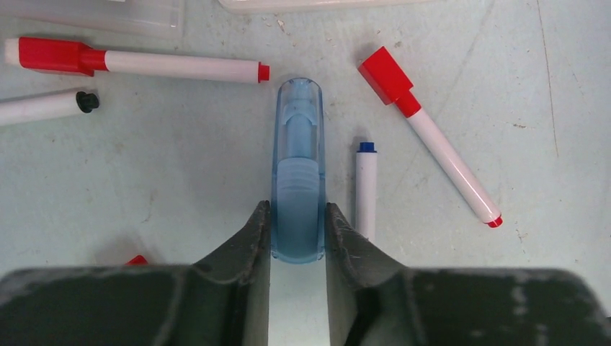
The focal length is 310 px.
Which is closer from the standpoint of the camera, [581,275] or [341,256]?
[341,256]

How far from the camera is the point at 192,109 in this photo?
148 millimetres

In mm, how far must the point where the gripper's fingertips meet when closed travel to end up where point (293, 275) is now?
35

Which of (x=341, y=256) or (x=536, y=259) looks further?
(x=536, y=259)

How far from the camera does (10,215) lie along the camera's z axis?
0.476ft

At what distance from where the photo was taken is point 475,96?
156mm

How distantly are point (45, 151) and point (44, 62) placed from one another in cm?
4.1

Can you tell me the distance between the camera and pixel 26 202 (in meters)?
0.14

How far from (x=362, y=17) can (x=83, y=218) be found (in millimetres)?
166

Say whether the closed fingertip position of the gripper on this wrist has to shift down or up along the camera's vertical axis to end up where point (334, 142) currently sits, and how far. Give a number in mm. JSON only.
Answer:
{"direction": "up", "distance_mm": 33}

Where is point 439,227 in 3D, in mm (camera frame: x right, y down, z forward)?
(69, 27, 159)

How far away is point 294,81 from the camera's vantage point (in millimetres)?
145

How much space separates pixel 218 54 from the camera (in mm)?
147

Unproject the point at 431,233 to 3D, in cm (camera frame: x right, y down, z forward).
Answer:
(6.4, 3.1, 15.9)

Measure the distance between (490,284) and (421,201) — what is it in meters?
0.13

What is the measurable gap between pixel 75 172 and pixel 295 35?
0.12 meters

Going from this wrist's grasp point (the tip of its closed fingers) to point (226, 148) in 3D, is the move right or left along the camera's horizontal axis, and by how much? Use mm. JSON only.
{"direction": "left", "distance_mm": 37}

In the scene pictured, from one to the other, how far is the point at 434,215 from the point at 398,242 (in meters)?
0.02

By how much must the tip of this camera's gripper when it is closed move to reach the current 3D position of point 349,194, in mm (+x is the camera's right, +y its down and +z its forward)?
(23, -8, 6)

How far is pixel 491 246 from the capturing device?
16.2cm

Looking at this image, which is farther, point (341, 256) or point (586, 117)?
point (586, 117)

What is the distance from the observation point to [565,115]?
0.16 meters

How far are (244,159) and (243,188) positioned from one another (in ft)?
0.05

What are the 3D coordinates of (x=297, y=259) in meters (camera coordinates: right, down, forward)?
(-0.004, 0.036, 0.133)

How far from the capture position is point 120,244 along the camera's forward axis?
14.9cm

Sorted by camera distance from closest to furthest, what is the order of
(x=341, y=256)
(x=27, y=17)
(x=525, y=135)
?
(x=341, y=256)
(x=27, y=17)
(x=525, y=135)

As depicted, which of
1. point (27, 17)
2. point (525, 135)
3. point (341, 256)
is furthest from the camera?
point (525, 135)
